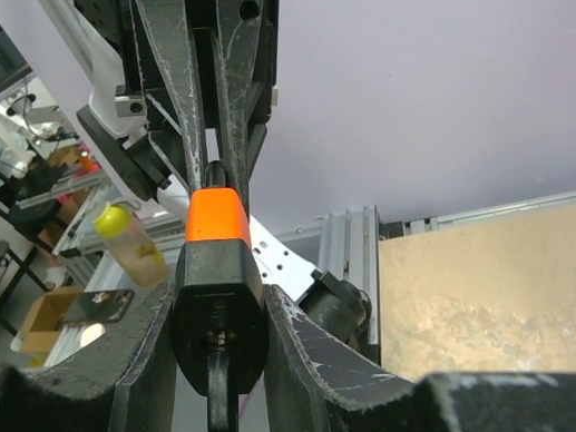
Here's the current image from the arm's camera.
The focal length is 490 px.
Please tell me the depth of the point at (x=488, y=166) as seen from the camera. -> Approximately 743 mm.
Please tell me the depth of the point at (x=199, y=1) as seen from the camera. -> Approximately 185 mm.
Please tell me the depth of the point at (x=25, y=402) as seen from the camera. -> Approximately 36 mm.
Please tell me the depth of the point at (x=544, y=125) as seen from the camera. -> Approximately 691 mm.
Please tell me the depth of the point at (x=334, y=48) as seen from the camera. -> Approximately 657 mm.
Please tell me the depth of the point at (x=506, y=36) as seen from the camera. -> Approximately 622 mm.
